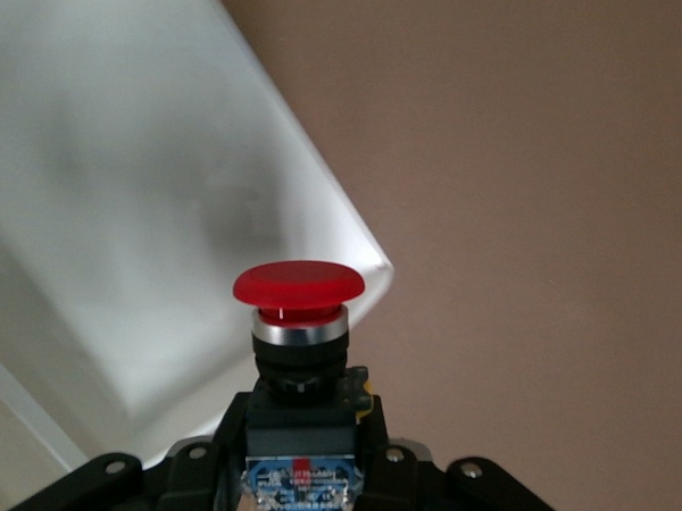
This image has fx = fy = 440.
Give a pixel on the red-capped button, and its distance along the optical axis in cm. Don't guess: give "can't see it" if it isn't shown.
[298, 326], 12.4 cm

